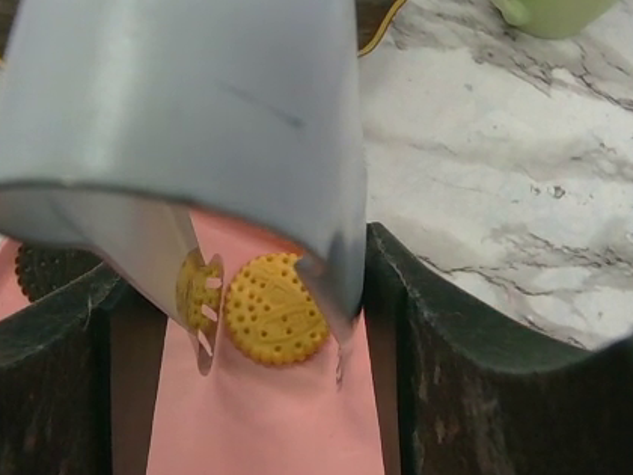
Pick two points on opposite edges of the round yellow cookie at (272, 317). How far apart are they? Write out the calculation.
Real size ≈ 4.6 cm
Edges: (249, 263), (292, 362)
Size in pixels = √((292 − 249)² + (362 − 263)²) = 108 px
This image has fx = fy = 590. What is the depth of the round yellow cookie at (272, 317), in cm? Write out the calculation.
Distance from the camera = focal length × real size / size in pixels = 590 × 4.6 / 108 = 25.1 cm
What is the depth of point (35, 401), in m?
0.067
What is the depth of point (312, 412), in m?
0.243
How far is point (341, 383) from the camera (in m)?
0.250
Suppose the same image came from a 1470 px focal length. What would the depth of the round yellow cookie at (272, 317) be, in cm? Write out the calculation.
Distance from the camera = focal length × real size / size in pixels = 1470 × 4.6 / 108 = 62.6 cm
